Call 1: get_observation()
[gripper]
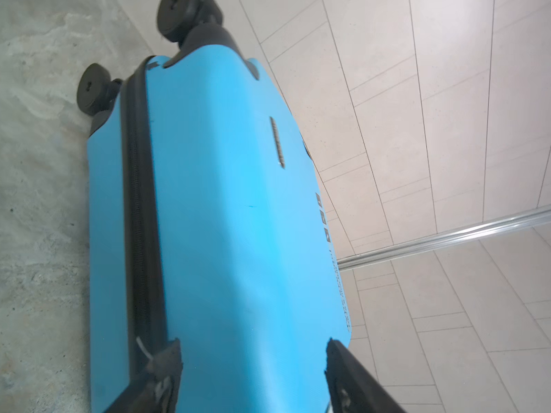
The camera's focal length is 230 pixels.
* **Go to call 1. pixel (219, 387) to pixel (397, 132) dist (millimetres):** 661
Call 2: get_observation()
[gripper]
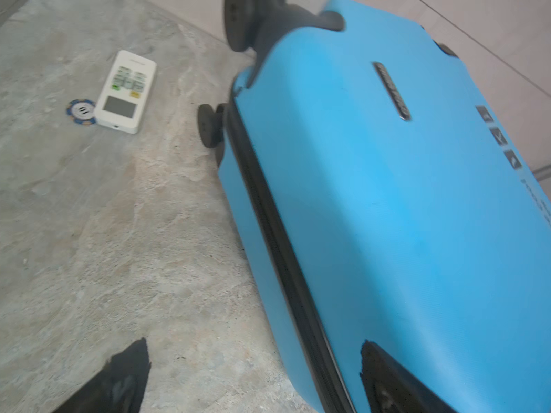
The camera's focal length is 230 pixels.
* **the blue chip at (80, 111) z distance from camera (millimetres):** 303
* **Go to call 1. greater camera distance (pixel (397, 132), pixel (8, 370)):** pixel (397, 132)
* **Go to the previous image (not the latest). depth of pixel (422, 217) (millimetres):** 799
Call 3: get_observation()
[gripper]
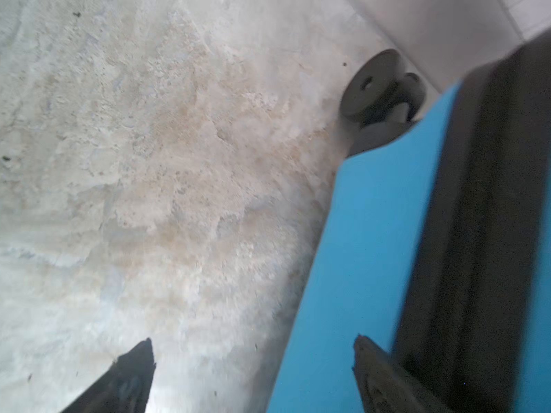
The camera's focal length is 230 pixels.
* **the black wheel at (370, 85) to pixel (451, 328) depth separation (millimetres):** 122
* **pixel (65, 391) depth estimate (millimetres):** 113
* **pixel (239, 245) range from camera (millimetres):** 174
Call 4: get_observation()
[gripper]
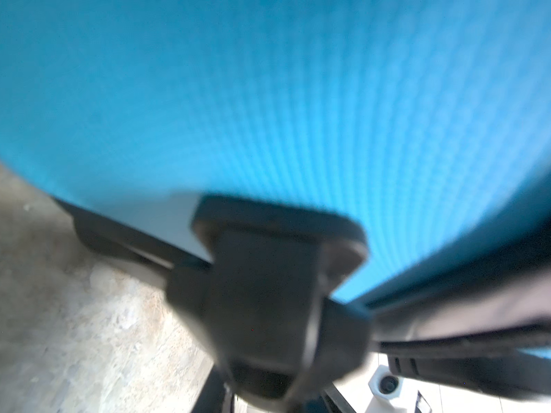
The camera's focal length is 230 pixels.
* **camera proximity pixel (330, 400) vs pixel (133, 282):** pixel (330, 400)
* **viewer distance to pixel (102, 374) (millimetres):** 92
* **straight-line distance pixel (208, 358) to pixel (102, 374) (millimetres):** 142
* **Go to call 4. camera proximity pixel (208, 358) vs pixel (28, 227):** pixel (28, 227)
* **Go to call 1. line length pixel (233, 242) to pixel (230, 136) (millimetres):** 72
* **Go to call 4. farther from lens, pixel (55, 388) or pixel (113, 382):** pixel (113, 382)
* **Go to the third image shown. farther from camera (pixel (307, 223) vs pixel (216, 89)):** pixel (307, 223)
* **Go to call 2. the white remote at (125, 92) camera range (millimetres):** 328
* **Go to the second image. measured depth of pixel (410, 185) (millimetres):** 165
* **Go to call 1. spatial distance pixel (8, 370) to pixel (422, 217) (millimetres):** 943
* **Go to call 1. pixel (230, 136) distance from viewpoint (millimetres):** 166
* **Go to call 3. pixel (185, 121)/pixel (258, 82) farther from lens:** pixel (258, 82)
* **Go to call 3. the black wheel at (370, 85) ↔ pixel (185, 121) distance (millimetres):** 156
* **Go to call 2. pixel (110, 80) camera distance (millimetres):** 327
